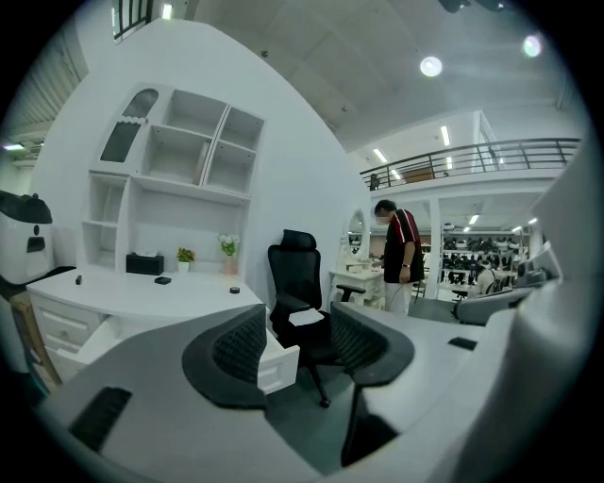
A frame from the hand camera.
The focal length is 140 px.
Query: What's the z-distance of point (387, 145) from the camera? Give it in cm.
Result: 388.4 cm
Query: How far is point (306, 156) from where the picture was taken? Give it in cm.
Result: 140.2 cm
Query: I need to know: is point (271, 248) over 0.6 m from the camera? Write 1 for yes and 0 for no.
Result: 1
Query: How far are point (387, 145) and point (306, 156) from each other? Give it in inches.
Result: 174.7 in
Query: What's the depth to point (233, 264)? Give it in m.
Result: 0.890 m
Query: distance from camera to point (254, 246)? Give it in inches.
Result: 42.9 in
